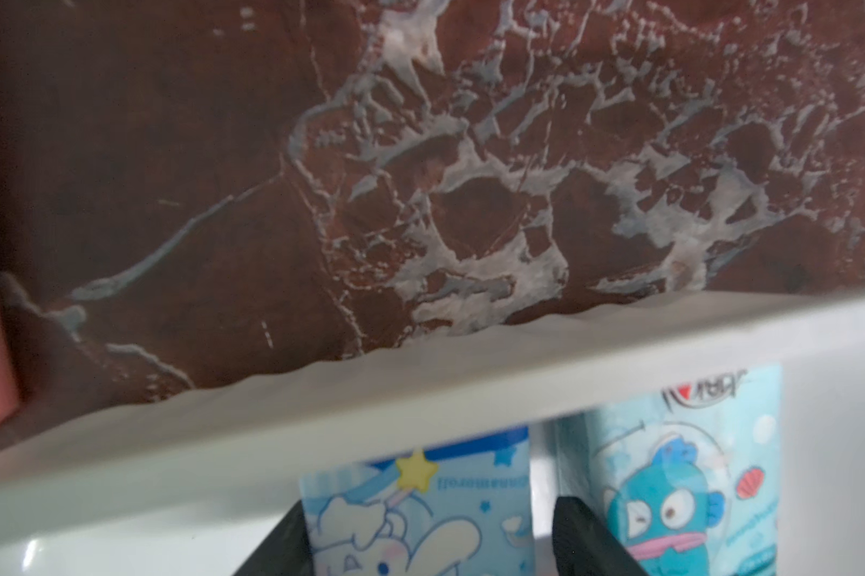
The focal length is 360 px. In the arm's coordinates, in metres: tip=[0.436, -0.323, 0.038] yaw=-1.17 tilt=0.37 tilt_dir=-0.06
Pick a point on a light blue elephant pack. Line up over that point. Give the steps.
Light blue elephant pack: pixel (412, 569)
Spot straight below the gripper: (437, 512)
Error right in the picture ≈ -0.009 m
Error up in the picture ≈ 0.002 m
Picture right, in the arm's axes = (cos(yaw), sin(yaw)) = (cos(-1.17), sin(-1.17)) = (0.390, -0.921)
Picture up, in the arm's axes = (-sin(yaw), cos(yaw)) = (0.921, 0.390)
Move = error right × picture right + error up × picture up = -0.009 × (0.390, -0.921) + 0.002 × (0.921, 0.390) = (-0.002, 0.009) m
Target = tip + move = (0.436, -0.323) + (-0.002, 0.009) = (0.434, -0.314) m
Length of the move = √((-0.002)² + 0.009²) = 0.009 m
Lined up to begin with (within 0.02 m)? 0.009 < 0.02, so yes
